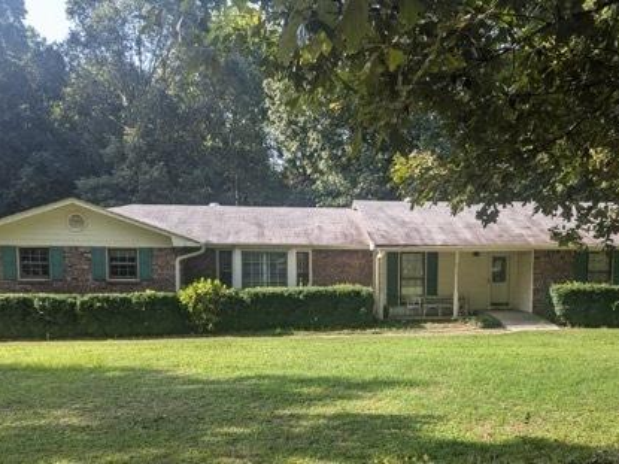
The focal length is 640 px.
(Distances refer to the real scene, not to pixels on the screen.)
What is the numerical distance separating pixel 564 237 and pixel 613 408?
9.02ft

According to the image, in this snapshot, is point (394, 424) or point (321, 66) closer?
point (321, 66)

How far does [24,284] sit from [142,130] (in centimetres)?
1744

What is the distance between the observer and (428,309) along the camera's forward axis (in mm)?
19614

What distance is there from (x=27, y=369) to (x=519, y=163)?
914 centimetres

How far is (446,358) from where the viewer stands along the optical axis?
11.0 m

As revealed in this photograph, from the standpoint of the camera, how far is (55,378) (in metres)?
9.95

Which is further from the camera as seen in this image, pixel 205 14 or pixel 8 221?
pixel 8 221

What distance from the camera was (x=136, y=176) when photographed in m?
33.5

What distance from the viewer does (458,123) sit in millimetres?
4298

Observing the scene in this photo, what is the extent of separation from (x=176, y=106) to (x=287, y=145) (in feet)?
22.2

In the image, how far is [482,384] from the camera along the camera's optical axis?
28.7 ft

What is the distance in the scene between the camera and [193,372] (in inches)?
404

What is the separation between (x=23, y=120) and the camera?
34.3 metres

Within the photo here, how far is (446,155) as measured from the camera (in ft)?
18.5

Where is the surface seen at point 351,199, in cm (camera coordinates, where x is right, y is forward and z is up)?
(211, 3202, 164)

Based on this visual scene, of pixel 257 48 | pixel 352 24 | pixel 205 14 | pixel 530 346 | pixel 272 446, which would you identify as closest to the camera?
pixel 352 24

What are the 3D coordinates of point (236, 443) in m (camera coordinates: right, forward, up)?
(-0.69, 6.17, -2.02)

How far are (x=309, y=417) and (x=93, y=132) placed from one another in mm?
32072

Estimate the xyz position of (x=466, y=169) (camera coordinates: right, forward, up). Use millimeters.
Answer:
(1217, 4906, 487)

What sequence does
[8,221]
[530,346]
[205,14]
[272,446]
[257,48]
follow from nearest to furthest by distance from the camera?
[205,14], [257,48], [272,446], [530,346], [8,221]

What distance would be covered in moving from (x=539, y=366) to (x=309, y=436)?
5.21 meters

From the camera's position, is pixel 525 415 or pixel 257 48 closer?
pixel 257 48
